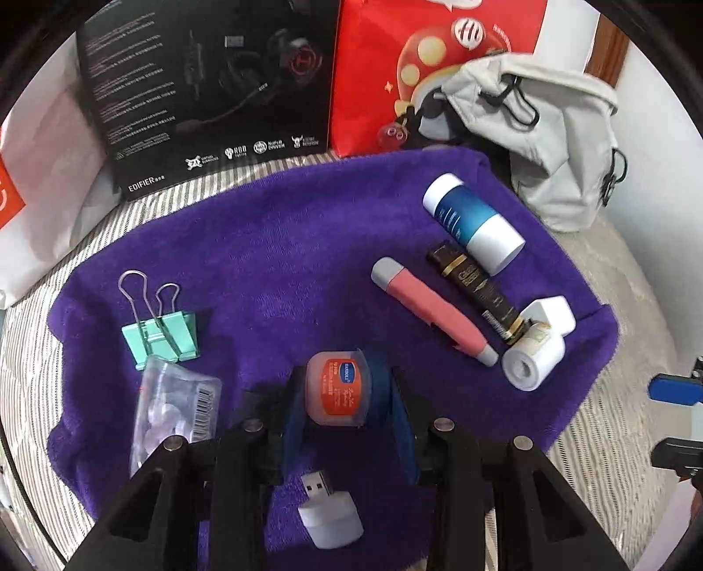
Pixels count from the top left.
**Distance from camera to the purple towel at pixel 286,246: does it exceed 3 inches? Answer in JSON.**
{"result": true}

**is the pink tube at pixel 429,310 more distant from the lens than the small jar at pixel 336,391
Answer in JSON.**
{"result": true}

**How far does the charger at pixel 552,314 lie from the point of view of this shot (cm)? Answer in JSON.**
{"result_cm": 13.2}

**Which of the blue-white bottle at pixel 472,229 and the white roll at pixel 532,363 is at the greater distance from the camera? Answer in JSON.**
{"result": "blue-white bottle"}

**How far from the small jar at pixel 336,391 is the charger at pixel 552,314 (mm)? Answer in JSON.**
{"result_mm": 136}

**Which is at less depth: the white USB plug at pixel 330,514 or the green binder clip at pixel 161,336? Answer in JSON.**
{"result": "white USB plug"}

